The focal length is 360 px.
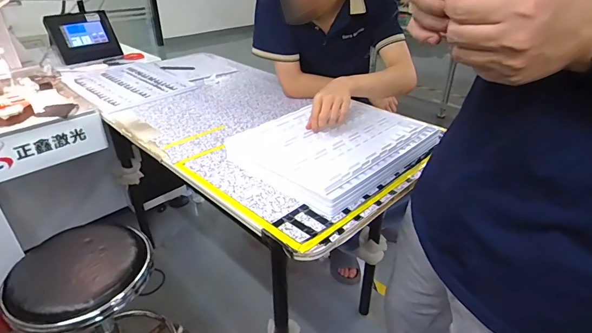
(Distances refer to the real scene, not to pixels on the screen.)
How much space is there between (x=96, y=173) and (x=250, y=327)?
0.966 m

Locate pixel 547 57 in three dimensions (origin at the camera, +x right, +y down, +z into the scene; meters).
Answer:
(0.203, -0.088, 0.293)

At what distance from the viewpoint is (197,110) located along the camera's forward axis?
1076 millimetres

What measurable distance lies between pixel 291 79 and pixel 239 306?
841 mm

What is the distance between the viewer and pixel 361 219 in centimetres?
64.3

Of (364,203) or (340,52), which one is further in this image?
(340,52)

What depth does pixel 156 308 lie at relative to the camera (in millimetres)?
1371

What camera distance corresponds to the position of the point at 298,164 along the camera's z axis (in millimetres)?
744

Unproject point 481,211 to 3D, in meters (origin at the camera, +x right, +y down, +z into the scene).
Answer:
(0.233, 0.056, 0.456)

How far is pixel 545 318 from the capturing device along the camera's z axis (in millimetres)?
423

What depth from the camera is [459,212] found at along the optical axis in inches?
19.59

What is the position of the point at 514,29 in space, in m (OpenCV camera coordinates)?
(0.163, -0.102, 0.271)

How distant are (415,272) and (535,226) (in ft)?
1.074

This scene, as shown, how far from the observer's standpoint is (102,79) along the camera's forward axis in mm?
1287

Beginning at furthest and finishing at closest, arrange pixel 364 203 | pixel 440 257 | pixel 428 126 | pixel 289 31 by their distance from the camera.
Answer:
pixel 289 31 > pixel 428 126 > pixel 364 203 > pixel 440 257

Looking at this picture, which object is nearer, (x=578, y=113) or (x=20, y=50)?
(x=578, y=113)

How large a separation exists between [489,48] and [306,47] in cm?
83.1

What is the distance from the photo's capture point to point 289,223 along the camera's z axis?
2.028 ft

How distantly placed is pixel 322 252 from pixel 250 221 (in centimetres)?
13.6

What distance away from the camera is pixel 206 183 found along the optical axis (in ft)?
2.390

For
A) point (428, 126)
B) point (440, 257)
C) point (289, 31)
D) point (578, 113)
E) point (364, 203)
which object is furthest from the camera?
point (289, 31)

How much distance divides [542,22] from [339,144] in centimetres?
54.5

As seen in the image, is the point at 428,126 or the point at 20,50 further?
the point at 20,50
